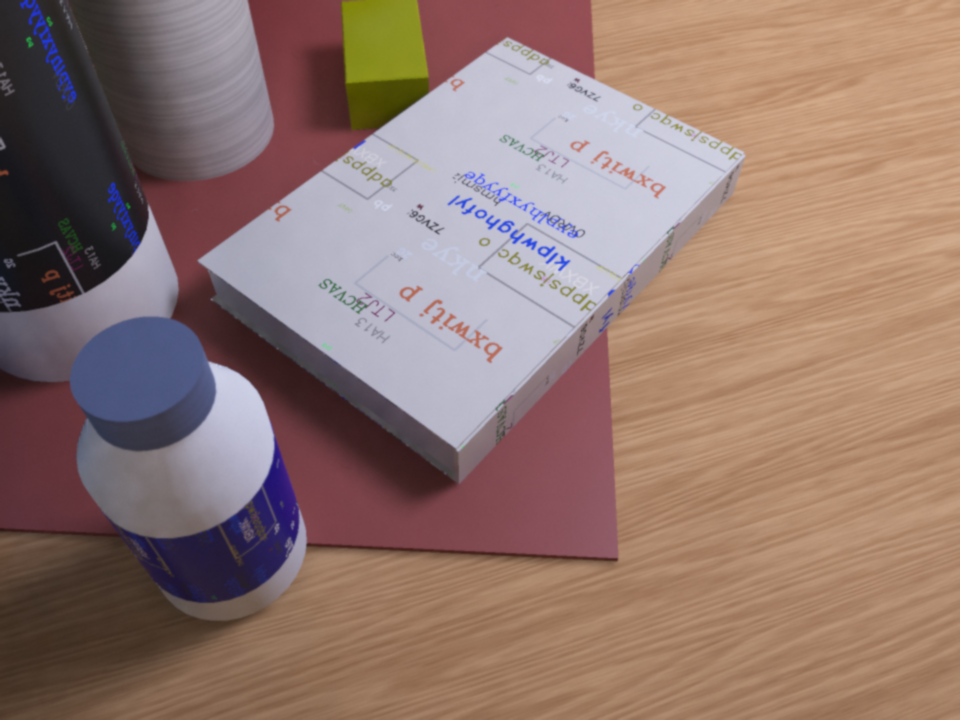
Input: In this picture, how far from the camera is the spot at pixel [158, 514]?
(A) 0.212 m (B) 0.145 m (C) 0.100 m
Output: A
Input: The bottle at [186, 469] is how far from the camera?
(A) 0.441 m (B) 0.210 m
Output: B
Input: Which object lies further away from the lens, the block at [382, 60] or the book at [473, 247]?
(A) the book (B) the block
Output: B
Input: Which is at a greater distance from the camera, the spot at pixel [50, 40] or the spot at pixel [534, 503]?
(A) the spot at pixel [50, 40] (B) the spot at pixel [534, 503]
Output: B
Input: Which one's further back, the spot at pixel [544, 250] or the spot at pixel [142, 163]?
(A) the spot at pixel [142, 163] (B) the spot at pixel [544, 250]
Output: A
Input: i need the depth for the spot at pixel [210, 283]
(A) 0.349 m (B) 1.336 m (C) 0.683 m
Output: A
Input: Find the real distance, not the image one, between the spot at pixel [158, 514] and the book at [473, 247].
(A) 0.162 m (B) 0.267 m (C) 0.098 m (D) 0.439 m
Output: A
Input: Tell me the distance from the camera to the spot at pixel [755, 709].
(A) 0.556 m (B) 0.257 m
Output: B
